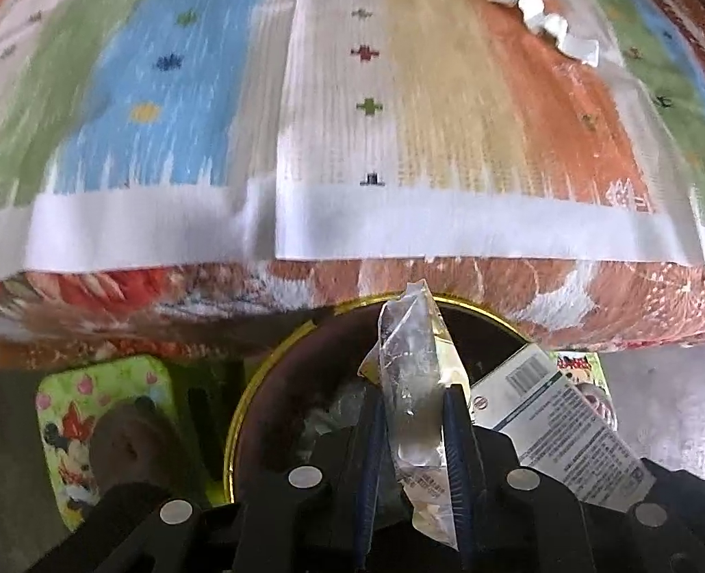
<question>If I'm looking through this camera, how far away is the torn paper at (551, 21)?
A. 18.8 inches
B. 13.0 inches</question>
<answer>B</answer>
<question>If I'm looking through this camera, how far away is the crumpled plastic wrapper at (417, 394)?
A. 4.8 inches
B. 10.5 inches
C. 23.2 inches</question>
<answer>A</answer>
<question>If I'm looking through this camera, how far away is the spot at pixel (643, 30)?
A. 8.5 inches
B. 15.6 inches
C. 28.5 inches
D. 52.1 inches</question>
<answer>B</answer>
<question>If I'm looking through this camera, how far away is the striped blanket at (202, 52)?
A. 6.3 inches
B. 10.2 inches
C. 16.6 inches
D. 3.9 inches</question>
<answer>B</answer>
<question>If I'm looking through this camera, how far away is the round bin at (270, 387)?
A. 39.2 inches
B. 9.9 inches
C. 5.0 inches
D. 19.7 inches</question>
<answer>B</answer>
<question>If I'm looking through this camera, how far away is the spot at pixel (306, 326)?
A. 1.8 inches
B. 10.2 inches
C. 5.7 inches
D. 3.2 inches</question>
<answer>B</answer>
